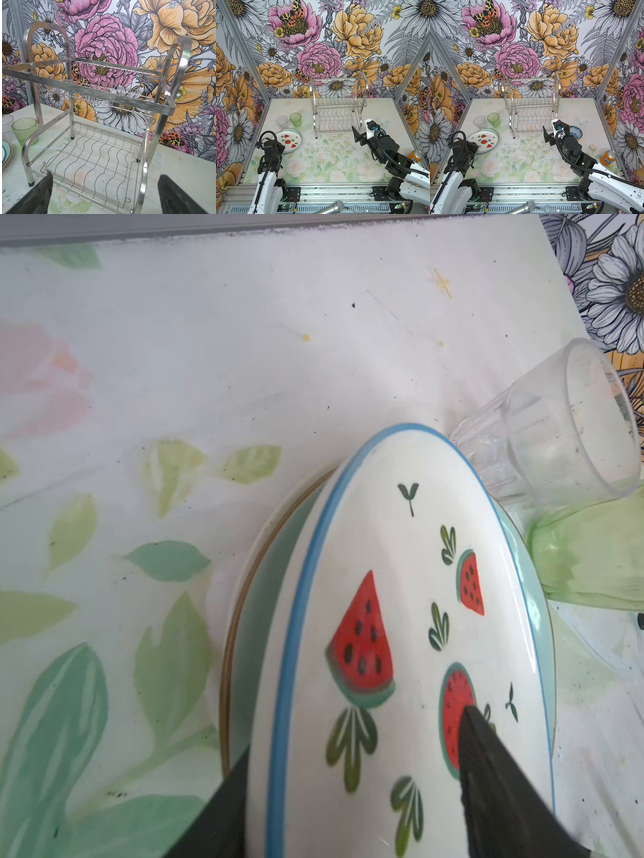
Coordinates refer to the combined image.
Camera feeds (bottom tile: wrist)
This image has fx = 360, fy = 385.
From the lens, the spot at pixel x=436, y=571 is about 15 cm away.
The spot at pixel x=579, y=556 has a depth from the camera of 22 cm.
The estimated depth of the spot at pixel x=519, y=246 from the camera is 34 cm.
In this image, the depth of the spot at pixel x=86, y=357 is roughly 15 cm.
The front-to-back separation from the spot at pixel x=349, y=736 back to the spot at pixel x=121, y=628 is 5 cm.
